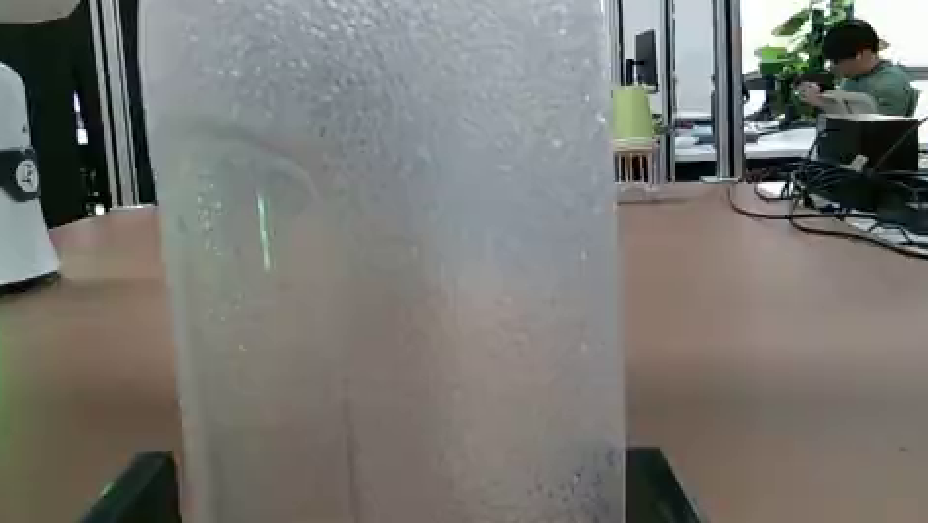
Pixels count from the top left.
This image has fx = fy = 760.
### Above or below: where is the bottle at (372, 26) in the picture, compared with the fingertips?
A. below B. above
B

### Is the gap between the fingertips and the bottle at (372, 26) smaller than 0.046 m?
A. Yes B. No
B

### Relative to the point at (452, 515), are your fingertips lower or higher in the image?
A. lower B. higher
B

